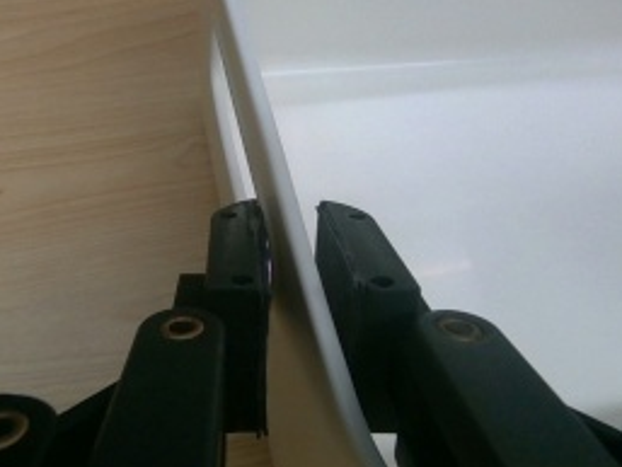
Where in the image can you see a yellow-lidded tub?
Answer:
I don't see any yellow-lidded tub in this image.
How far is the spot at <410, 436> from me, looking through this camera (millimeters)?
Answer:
around 73 mm
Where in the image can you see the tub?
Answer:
<480, 185>
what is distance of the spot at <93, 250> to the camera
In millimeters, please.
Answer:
around 169 mm
